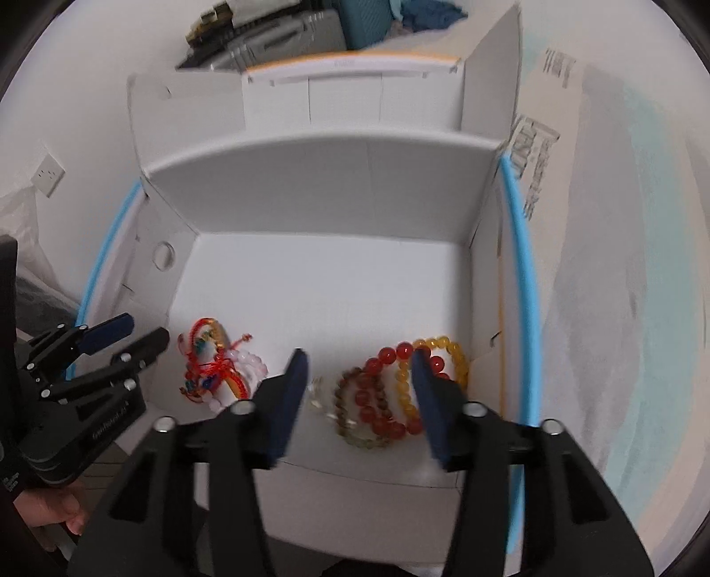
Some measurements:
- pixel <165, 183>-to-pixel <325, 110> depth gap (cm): 12.8
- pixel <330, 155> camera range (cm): 18.2
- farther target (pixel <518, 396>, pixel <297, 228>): pixel <297, 228>
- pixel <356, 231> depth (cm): 26.3
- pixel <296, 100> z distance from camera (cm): 33.6
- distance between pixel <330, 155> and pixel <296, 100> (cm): 25.8
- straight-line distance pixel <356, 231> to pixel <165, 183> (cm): 21.2
